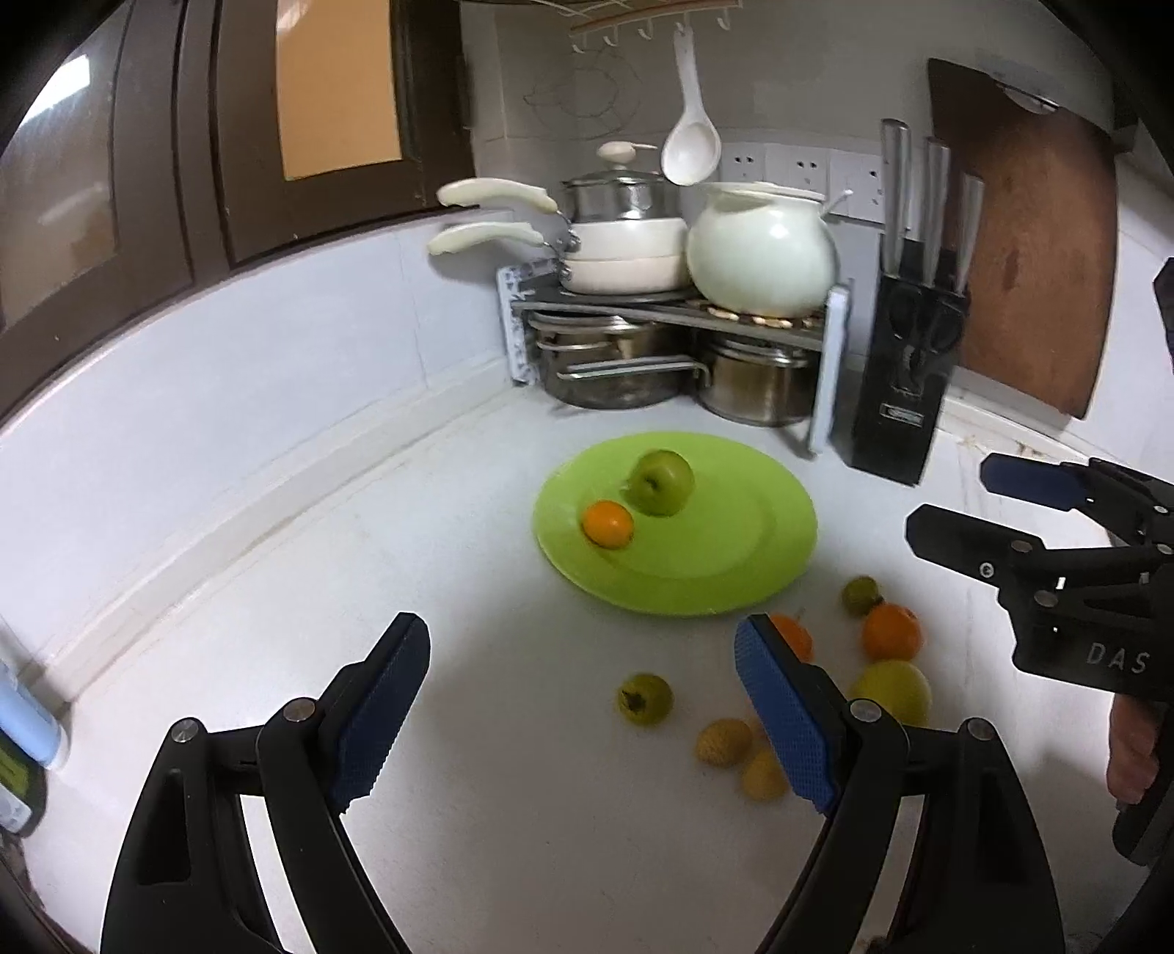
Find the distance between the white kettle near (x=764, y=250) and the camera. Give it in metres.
Around 0.329m.
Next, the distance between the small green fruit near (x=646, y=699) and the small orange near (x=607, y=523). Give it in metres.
My estimate is 0.138m.
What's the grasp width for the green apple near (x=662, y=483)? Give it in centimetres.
Around 4.9cm across.
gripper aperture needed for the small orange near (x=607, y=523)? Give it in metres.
Best guess: 0.039m.
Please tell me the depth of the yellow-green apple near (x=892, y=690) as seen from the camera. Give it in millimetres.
Maybe 173mm.
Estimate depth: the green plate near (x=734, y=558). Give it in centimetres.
About 31.4cm from the camera.
